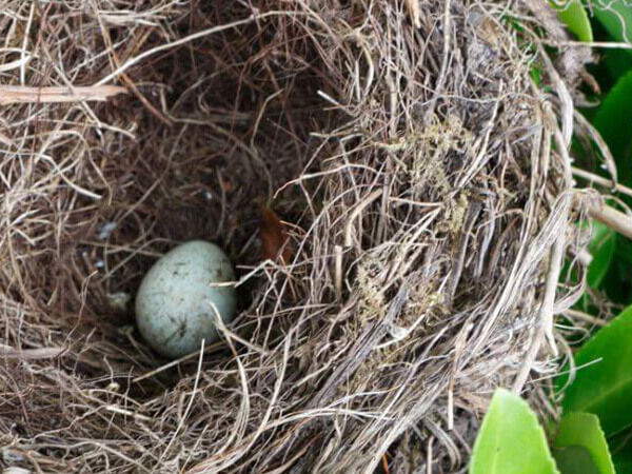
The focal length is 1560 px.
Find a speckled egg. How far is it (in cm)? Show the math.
Location: (185, 298)
Edges: (156, 351), (215, 245)
Size in the image = sqrt((215 - 156)^2 + (351 - 245)^2) = 121 px
Actual size: about 2.8 cm
Depth = focal length * actual size / size in the image = 1560 * 2.8 / 121 = 36.1 cm
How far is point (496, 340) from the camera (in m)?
0.324
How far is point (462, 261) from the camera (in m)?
0.328
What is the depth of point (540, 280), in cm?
32.9
